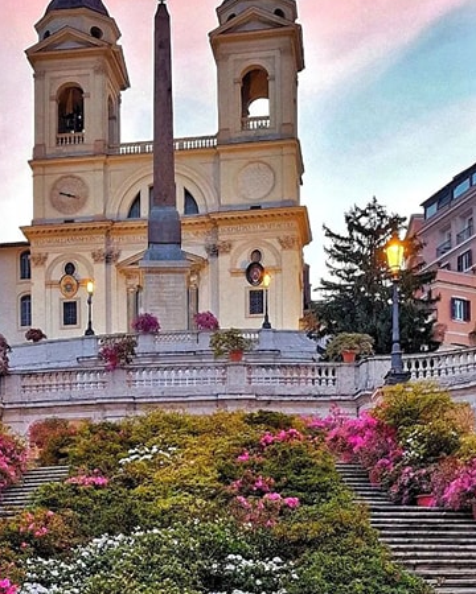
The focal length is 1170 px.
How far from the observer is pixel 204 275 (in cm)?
7139

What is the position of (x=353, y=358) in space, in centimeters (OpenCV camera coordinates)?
(313, 168, 3207)

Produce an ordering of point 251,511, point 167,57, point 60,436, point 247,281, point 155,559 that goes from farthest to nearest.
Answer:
point 247,281
point 167,57
point 60,436
point 251,511
point 155,559

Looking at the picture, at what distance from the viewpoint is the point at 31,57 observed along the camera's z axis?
76.9 metres

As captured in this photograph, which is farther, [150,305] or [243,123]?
[243,123]

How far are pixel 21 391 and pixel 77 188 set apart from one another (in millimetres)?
44699

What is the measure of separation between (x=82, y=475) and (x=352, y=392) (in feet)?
47.9

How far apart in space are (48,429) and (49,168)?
163 ft

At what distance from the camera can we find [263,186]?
72.5 metres

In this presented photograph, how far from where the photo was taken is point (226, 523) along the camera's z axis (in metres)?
13.4

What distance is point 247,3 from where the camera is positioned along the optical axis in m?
75.7

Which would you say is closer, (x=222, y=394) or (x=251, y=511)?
(x=251, y=511)

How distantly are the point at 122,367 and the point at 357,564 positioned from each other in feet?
63.8

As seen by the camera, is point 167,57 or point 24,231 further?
point 24,231

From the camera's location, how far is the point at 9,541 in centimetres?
1310

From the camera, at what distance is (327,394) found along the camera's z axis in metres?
30.8

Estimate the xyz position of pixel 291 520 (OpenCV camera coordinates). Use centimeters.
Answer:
(64, 266, 1384)

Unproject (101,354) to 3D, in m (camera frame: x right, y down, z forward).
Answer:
(-3.84, 1.61, 32.82)

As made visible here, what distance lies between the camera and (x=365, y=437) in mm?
22654

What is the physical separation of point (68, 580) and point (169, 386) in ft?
59.5

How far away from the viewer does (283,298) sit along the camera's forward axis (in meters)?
69.1

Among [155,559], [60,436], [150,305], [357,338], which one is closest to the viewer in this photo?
[155,559]

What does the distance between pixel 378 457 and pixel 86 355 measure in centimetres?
2621
